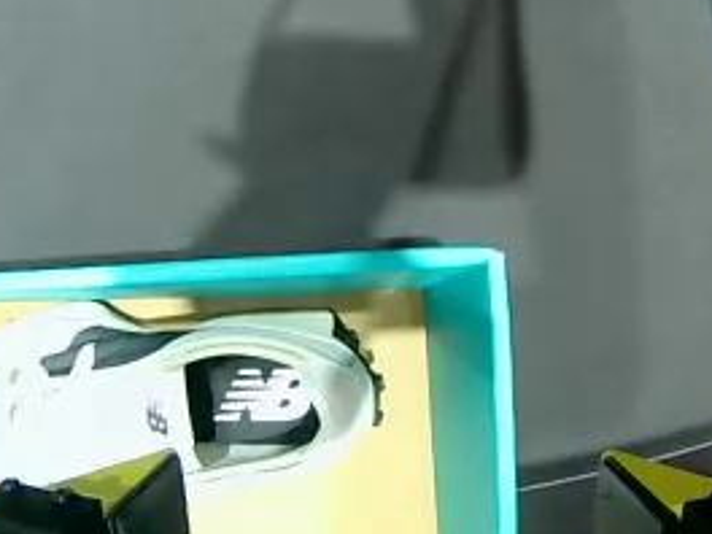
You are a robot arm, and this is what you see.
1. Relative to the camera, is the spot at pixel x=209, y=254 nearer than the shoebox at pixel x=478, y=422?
No.
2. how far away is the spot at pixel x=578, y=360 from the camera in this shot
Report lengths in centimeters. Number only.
38.8
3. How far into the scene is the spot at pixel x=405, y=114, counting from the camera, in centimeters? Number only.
37.6
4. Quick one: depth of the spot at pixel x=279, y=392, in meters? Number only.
0.315
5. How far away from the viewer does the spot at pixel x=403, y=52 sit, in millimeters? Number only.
377
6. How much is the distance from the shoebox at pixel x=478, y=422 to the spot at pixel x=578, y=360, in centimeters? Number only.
15.4
